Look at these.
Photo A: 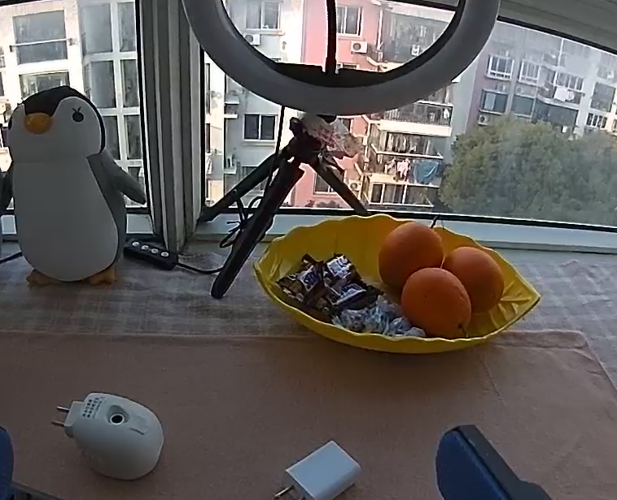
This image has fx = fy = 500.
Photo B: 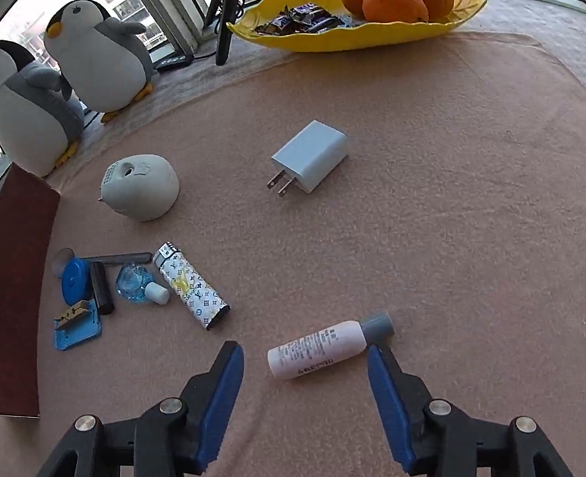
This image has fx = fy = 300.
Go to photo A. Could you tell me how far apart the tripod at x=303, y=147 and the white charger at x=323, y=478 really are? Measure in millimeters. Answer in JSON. {"value_mm": 308}
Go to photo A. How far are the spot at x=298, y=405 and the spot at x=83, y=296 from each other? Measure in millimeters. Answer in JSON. {"value_mm": 258}
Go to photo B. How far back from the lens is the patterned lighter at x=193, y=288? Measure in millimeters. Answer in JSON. {"value_mm": 196}
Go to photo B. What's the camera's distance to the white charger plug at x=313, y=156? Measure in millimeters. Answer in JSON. {"value_mm": 197}
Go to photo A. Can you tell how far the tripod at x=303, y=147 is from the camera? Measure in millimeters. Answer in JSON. {"value_mm": 488}
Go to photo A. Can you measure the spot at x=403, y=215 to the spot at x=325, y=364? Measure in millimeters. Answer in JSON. {"value_mm": 294}
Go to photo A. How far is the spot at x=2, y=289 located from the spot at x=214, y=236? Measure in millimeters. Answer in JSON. {"value_mm": 260}
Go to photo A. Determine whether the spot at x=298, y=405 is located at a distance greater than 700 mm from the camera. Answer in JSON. {"value": false}
